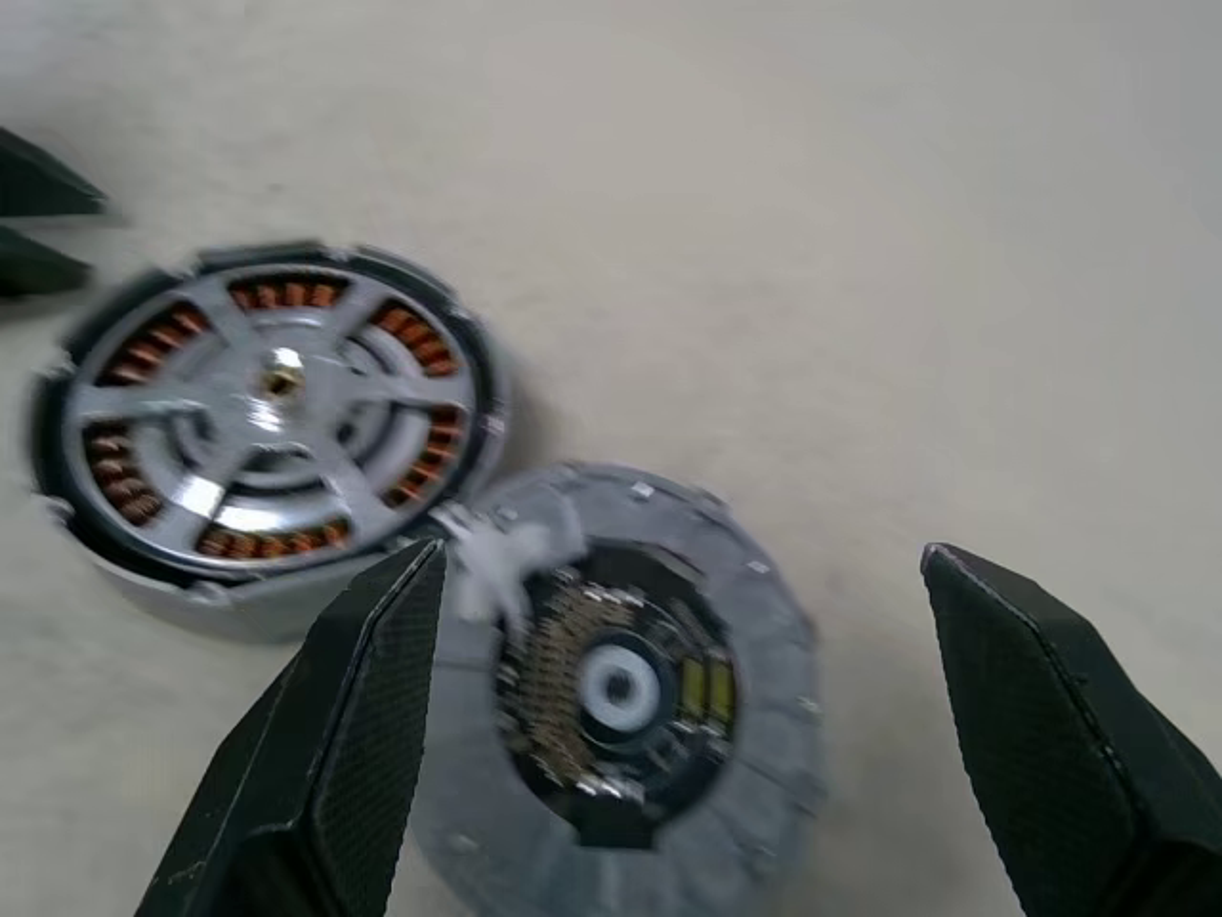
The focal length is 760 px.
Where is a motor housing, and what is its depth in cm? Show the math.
Pixel: (266, 432)
Edge pixels: (80, 542), (443, 285)
Size in the image = √((443 − 80)² + (542 − 285)²) = 445 px
Real size ≈ 9.4 cm
Depth = focal length × real size / size in the image = 760 × 9.4 / 445 = 16.1 cm
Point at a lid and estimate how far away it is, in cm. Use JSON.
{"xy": [619, 698], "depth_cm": 12.6}
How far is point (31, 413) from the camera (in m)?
0.155
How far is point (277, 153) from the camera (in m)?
0.234
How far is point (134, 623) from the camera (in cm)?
15.1
